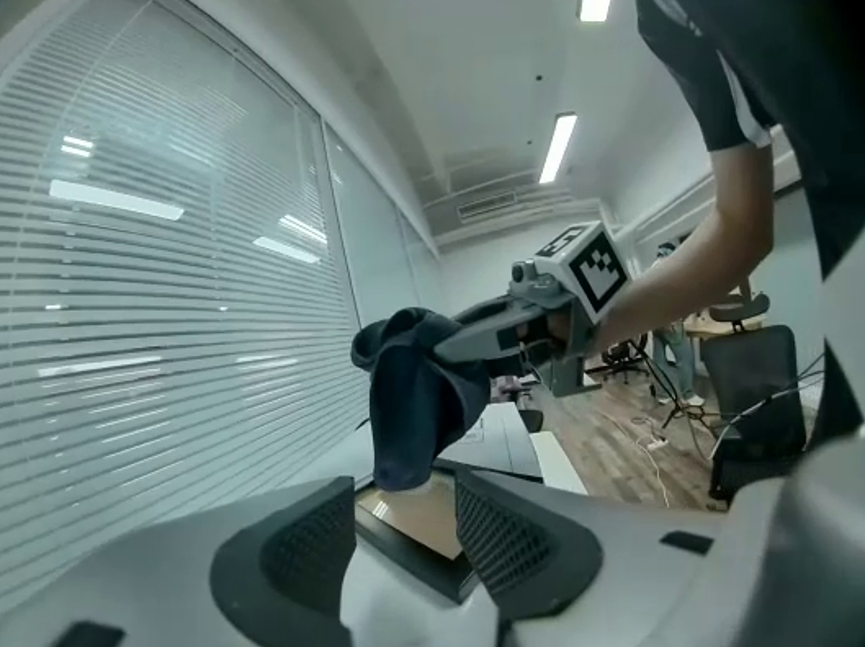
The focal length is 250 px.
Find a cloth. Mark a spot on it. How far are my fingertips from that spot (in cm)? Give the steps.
Where the fingertips would meet: pixel (415, 461), depth ~ 11.0 cm
Cloth: pixel (412, 386), depth ~ 19.4 cm
Forward = object depth - fingertip depth = 19.4 - 11.0 = 8.4 cm
Right of the fingertips ~ 0.3 cm
Down from the fingertips ~ -2.3 cm
Distance = sqrt(forward**2 + right**2 + down**2) = sqrt(8.4**2 + 0.3**2 + (-2.3)**2) = 8.7 cm
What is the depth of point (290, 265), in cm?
61.7
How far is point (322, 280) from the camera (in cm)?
74.9
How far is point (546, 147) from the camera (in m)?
2.273
